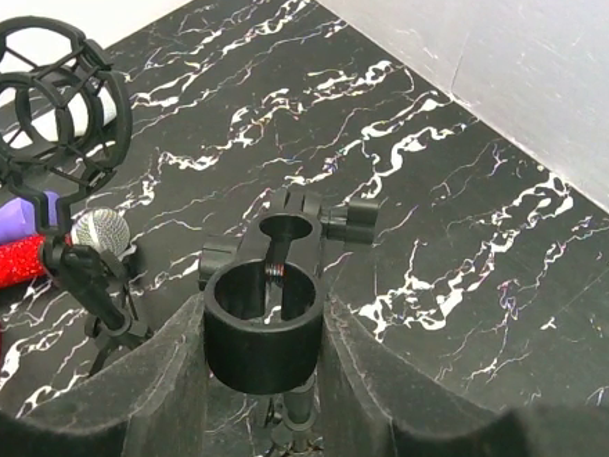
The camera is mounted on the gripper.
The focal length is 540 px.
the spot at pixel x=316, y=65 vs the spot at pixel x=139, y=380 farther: The spot at pixel x=316, y=65.
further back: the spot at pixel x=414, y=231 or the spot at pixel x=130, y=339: The spot at pixel x=414, y=231.
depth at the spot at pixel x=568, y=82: 50 cm.
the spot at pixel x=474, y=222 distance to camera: 54 cm.
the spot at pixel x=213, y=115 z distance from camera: 63 cm.
